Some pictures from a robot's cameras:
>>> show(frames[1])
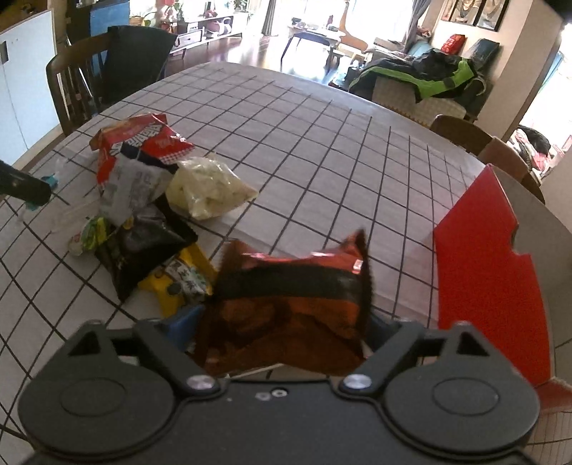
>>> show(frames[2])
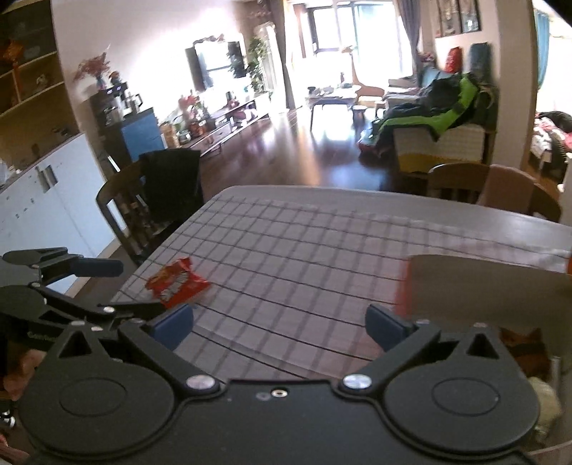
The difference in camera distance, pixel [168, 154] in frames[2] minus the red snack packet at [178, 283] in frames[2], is 26.5 inches.
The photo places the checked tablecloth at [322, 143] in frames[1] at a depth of 12.9 inches.
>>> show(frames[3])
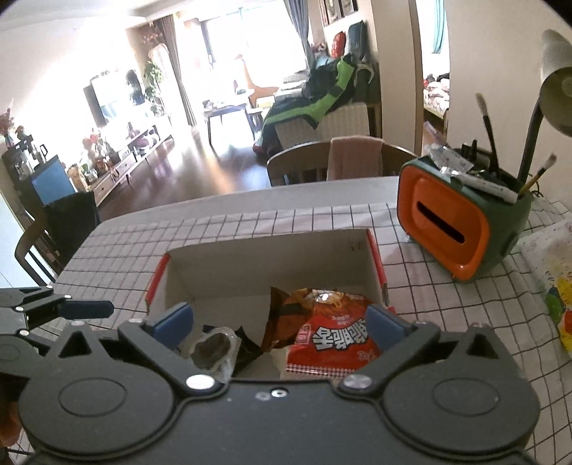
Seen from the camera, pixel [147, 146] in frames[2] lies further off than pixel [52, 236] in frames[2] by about 25.3 inches.
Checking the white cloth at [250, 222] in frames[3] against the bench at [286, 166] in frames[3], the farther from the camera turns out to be the bench.
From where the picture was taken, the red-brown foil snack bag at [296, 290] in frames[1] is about 4.2 inches away.
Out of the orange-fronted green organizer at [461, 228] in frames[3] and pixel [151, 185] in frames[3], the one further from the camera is pixel [151, 185] in frames[3].
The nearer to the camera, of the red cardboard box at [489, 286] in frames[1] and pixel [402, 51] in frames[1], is the red cardboard box at [489, 286] in frames[1].
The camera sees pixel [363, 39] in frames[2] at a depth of 126.5 inches.
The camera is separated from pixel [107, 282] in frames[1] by 6.8 inches.
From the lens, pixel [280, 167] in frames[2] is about 104.1 inches away.
